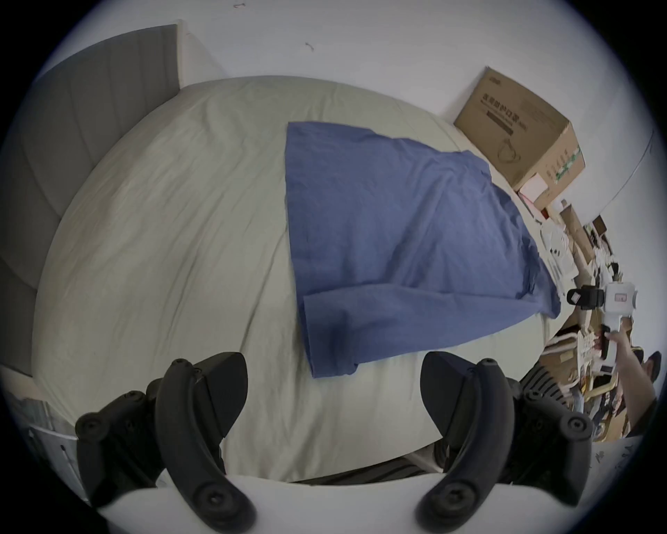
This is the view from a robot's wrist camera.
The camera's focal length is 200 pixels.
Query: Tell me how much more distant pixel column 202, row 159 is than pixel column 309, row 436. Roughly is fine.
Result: approximately 106 mm
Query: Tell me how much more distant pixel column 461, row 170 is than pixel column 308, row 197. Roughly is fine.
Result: approximately 202 mm
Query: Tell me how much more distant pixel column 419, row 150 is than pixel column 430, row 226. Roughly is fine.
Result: approximately 135 mm
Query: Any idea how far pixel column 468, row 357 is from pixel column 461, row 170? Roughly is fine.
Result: approximately 500 mm
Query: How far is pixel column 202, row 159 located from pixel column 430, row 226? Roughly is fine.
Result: approximately 370 mm
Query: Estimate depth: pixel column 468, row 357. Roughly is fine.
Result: approximately 191 mm
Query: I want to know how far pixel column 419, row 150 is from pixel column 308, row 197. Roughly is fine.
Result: approximately 360 mm
